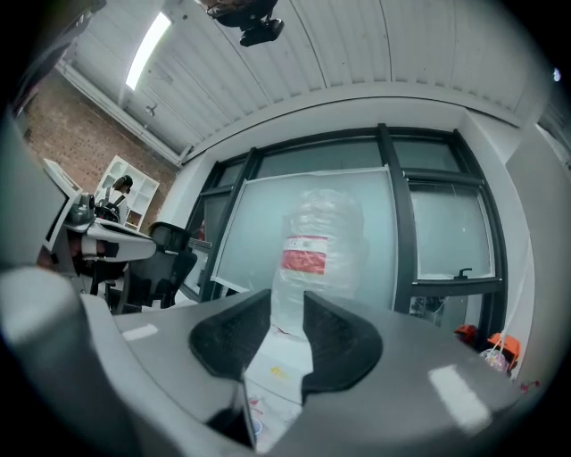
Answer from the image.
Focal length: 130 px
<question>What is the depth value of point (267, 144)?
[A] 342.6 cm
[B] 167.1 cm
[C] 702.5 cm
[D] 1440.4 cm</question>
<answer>B</answer>
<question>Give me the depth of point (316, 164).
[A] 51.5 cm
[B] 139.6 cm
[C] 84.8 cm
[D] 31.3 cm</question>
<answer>B</answer>
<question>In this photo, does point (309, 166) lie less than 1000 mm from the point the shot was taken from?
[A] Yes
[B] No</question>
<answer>B</answer>
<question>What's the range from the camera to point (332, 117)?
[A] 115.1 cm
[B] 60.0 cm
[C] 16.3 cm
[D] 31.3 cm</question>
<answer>A</answer>
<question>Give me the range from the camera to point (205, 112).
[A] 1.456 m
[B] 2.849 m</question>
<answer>A</answer>
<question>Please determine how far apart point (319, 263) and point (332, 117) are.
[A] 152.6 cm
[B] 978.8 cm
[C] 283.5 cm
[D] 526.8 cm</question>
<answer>A</answer>
